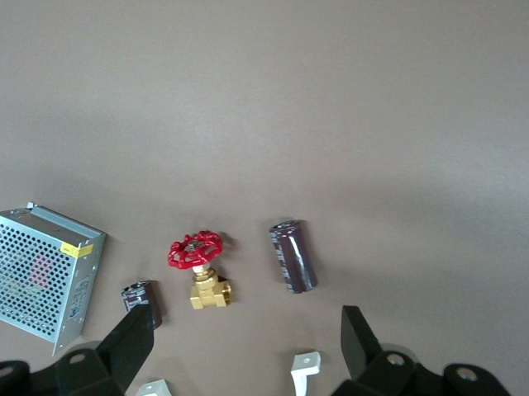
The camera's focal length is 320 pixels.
jaw tip to the perforated metal power supply box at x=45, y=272 distance: 255 millimetres
gripper tip distance to the red handwheel: 126 millimetres
